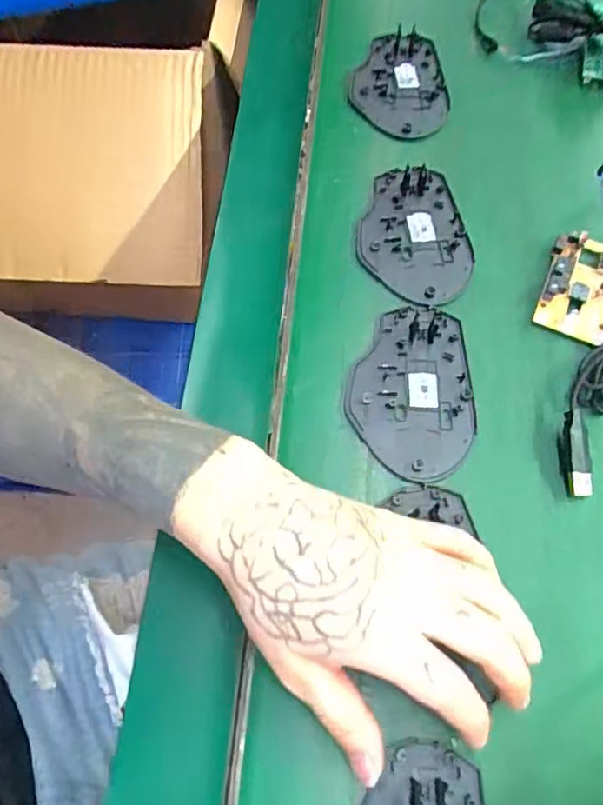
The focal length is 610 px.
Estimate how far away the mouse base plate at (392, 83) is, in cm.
48.0
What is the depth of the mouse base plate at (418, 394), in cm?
36.3
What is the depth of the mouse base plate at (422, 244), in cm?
41.2
